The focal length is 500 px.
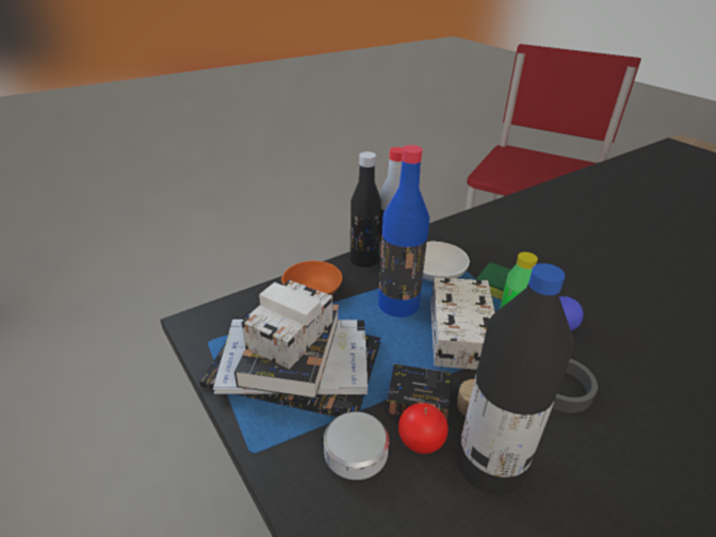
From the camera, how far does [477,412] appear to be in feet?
1.875

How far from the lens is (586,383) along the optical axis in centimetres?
76.3

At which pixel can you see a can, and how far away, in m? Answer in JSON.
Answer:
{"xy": [356, 445], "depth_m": 0.634}

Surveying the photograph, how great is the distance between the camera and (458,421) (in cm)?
71.1

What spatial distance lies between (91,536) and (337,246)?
4.656ft

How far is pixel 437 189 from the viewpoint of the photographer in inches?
108.90

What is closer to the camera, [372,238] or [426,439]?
[426,439]

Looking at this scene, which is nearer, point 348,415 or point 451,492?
point 451,492

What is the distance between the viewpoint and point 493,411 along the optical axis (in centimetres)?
54.6

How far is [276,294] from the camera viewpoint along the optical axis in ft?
2.382

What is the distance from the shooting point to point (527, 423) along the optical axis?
54.0 cm

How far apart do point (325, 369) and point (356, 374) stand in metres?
0.048

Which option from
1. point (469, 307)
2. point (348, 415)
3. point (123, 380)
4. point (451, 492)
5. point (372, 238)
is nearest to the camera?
point (451, 492)

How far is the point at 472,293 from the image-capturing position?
85.6 cm

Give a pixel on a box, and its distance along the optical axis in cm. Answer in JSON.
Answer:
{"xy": [418, 389], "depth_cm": 72.0}

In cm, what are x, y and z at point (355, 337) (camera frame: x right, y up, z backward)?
(-0.4, -11.3, -81.3)

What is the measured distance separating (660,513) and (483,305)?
361 millimetres

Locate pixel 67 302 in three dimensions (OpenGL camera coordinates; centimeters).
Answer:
(-112.2, -13.0, -190.3)

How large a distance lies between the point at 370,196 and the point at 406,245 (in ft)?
0.566

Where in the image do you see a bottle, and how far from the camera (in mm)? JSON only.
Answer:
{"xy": [365, 215], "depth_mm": 947}
